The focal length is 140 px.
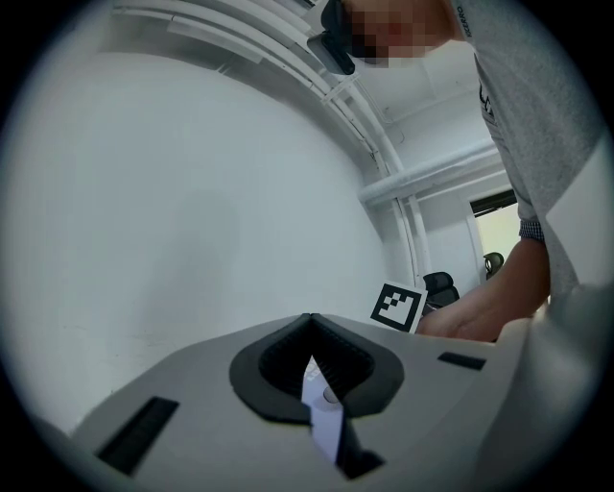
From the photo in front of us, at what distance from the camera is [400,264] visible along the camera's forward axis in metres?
1.46

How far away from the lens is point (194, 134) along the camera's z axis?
417mm

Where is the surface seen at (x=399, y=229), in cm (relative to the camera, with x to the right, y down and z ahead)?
(95.8, -13.5, 135.4)

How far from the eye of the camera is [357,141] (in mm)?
1404

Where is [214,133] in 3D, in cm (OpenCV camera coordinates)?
(-40.8, -48.0, 48.1)

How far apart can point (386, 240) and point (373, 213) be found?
0.36 meters

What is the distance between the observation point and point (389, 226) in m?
1.55

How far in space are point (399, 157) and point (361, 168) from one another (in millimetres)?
496

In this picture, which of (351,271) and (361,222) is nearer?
(351,271)

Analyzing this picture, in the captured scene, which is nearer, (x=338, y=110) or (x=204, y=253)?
(x=204, y=253)

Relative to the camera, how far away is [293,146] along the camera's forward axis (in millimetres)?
822

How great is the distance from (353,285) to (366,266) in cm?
28.7

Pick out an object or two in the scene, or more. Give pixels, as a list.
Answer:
- notebook (325, 423)

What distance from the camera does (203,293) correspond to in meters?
0.36

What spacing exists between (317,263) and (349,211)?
59.5 centimetres

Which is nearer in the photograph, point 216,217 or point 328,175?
point 216,217

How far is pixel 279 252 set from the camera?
59.9cm

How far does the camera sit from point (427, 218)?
1.26 metres
